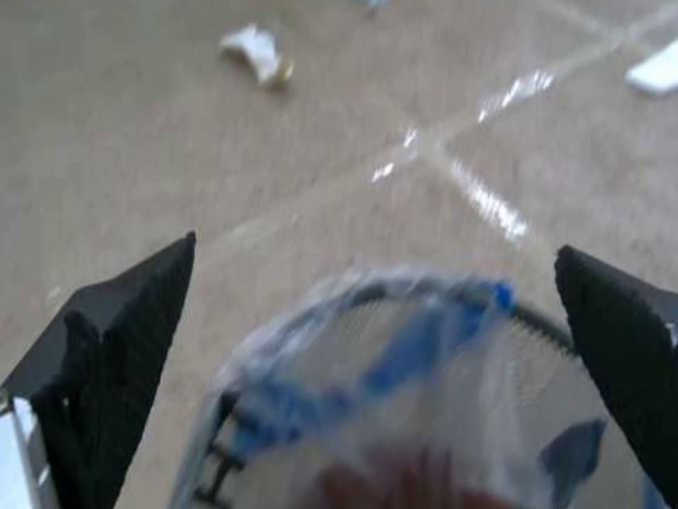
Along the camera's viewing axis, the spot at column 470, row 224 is 692 millimetres out.
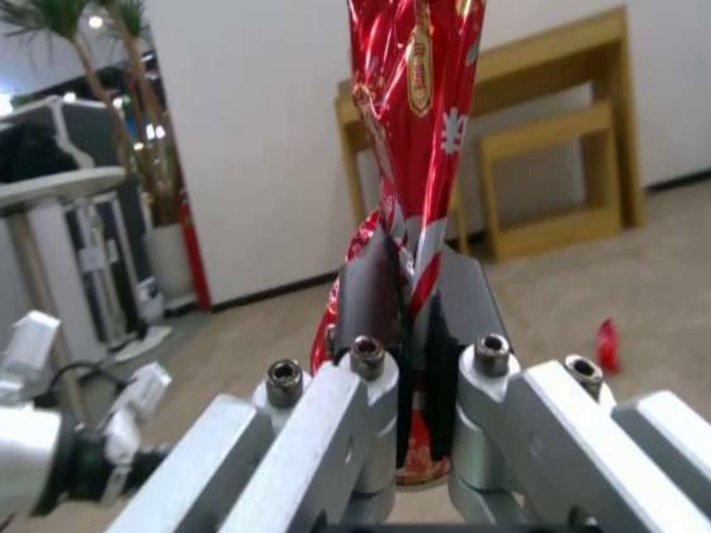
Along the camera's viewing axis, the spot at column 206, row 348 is 2167 millimetres out.
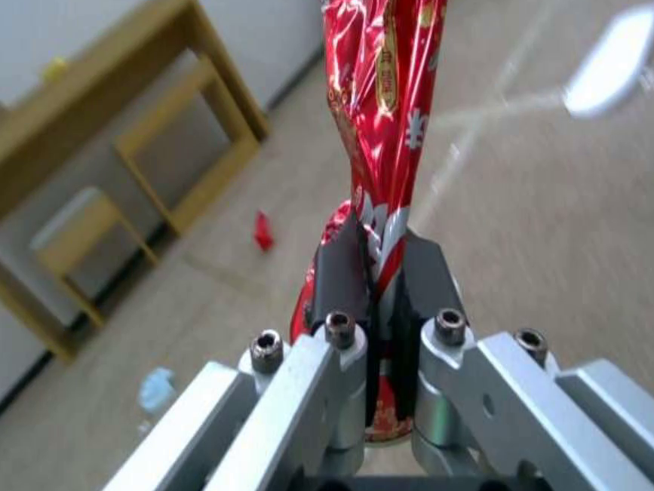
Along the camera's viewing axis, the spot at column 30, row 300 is 1861 millimetres out.
